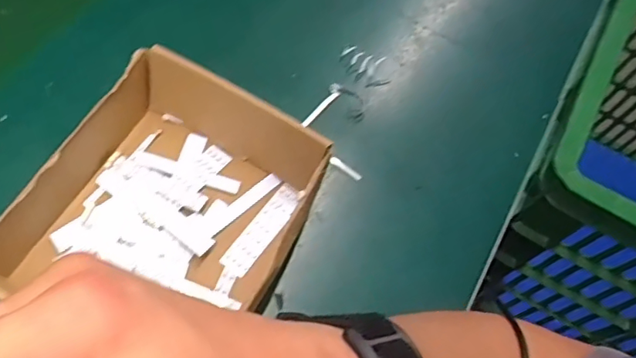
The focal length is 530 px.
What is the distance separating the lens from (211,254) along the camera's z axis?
415mm

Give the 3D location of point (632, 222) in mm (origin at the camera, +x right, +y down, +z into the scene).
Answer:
(224, 31, 413)

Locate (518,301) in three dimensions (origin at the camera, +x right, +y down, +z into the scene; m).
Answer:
(0.215, 0.133, 0.615)

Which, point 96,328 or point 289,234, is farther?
point 289,234

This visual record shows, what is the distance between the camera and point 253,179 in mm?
450

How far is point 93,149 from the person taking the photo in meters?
0.403

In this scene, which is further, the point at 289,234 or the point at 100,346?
the point at 289,234

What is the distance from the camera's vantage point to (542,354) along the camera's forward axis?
0.301 metres

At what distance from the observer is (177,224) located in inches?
16.24

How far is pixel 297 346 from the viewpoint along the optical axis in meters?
0.182

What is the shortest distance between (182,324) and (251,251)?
27.6 cm

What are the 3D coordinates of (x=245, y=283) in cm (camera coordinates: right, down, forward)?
(-5.8, 8.1, 40.9)

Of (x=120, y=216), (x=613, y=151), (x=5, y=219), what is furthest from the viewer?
(x=613, y=151)

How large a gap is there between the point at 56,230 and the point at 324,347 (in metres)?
0.293

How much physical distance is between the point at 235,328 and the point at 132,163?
30.7 cm

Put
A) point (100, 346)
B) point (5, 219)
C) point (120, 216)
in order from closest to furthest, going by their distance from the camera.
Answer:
point (100, 346) < point (5, 219) < point (120, 216)

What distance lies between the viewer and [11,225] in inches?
13.49

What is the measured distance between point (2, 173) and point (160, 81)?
5.99 inches

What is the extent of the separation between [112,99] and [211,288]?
16.4cm

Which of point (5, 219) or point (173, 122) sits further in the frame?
point (173, 122)

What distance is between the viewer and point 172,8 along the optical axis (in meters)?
0.551

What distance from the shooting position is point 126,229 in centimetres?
40.4

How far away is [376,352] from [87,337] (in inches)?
4.30
